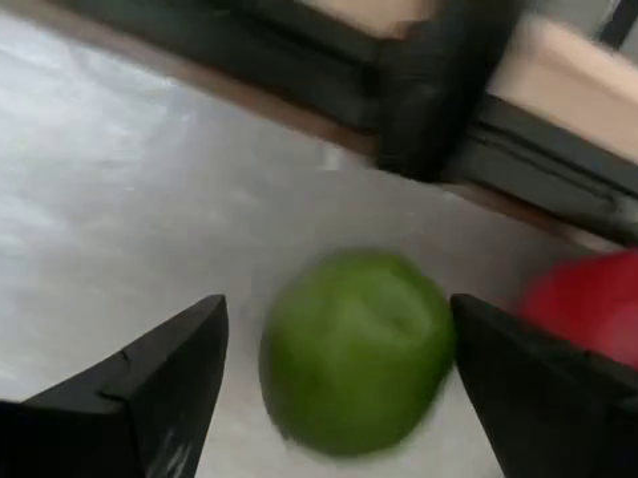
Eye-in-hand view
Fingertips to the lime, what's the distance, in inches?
0.8

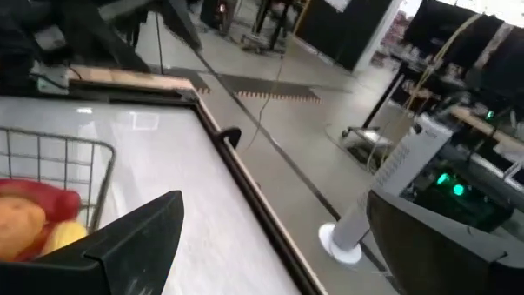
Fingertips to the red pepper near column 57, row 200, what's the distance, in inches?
12.6

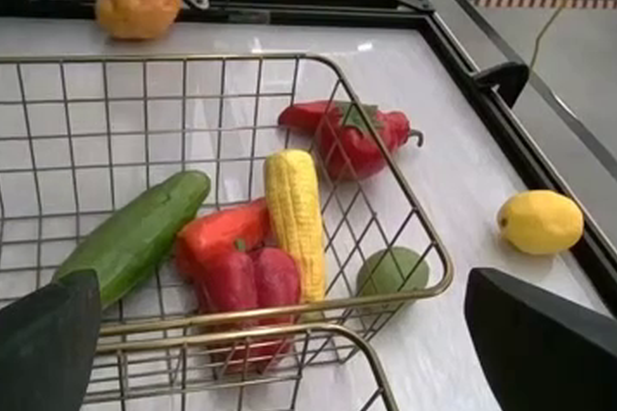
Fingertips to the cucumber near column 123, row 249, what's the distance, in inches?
10.6

